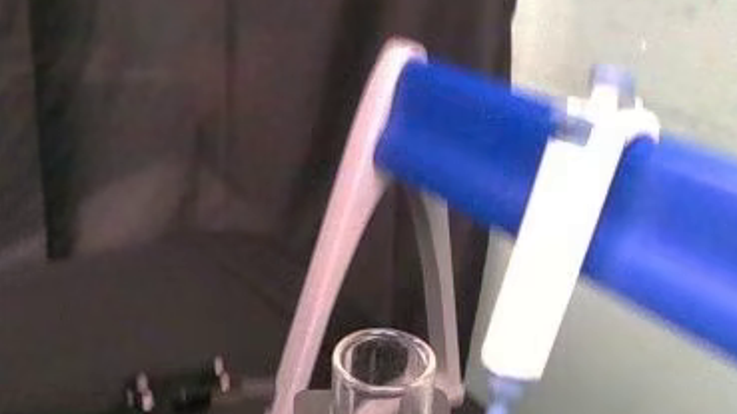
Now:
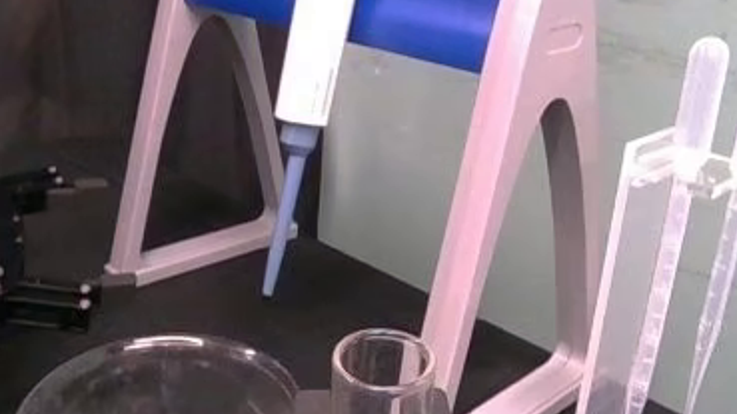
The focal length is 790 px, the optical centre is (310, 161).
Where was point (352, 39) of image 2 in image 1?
[587, 270]
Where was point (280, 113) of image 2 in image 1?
[490, 359]
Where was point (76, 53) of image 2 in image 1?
[239, 146]
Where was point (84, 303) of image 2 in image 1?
out of view
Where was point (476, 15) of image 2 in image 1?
out of view
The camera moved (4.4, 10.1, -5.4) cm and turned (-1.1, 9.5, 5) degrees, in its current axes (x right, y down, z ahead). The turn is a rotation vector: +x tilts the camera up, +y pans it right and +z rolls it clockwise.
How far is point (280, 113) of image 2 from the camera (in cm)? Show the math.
In image 1: (490, 359)
Lens distortion: small
Without the rotation = (490, 359) rotated by (1.1, -9.5, -5) degrees = (371, 328)
Parallax in y = 328 - 113 = 215 px
Pixels from centre = 328 - 161 = 167 px
Depth = (focal length * move down - pixels from centre * move ahead) / parallax = (790 * 10.1 - 167 * (-5.4)) / 215 = (7979 - (-901.8)) / 215 = 8880.8 / 215 = 41.3 cm
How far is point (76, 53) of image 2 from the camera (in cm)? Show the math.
In image 1: (239, 146)
Lens distortion: small
Without the rotation = (239, 146) rotated by (1.1, -9.5, -5) degrees = (102, 142)
Parallax in y = 142 - 53 = 89 px
Pixels from centre = 142 - 161 = -19 px
Depth = (focal length * move down - pixels from centre * move ahead) / parallax = (790 * 10.1 - (-19) * (-5.4)) / 89 = (7979 - 102.6) / 89 = 7876.4 / 89 = 88.5 cm
